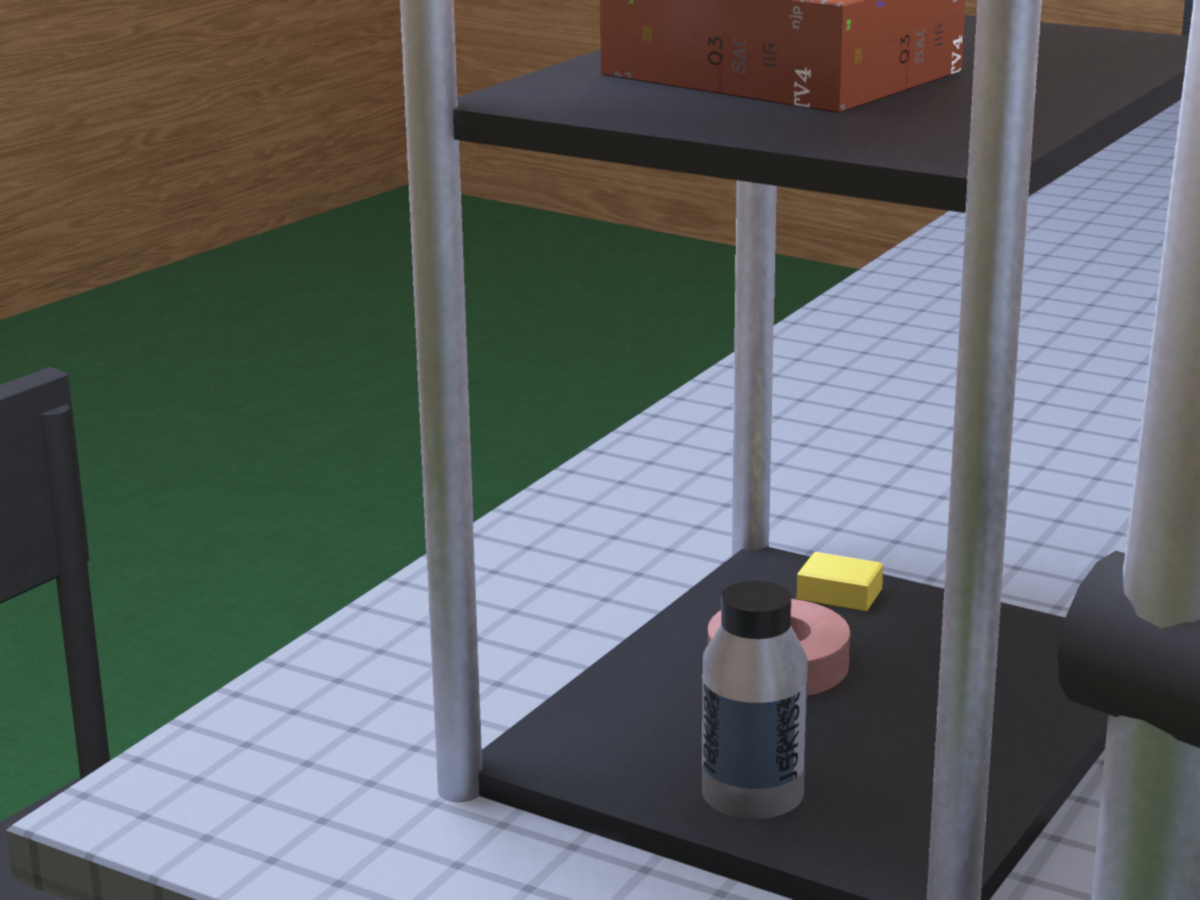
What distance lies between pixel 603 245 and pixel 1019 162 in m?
4.35

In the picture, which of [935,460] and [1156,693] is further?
[935,460]

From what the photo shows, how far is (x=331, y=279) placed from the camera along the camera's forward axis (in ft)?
15.78

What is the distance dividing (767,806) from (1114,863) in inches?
8.93

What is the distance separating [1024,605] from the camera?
1123 millimetres

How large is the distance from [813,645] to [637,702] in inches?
3.56

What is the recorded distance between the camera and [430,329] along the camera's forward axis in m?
0.86

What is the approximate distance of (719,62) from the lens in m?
0.84

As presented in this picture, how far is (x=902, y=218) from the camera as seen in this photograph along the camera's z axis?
15.504 feet

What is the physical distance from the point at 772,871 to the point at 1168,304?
0.34 meters

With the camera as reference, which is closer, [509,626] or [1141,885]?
[1141,885]

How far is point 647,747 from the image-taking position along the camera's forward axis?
0.96 metres

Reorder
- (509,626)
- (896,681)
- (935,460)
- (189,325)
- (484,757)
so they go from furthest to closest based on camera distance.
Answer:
(189,325) > (935,460) > (509,626) > (896,681) > (484,757)

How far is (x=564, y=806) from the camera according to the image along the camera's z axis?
0.93 m

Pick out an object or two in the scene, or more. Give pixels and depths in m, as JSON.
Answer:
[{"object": "bottle", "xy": [754, 705], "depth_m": 0.887}]

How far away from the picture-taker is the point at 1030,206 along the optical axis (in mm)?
1850

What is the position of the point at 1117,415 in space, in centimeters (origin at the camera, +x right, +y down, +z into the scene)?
(34.2, -2.3, 138.0)

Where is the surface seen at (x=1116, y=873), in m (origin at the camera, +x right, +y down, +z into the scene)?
(0.174, 0.143, 0.704)
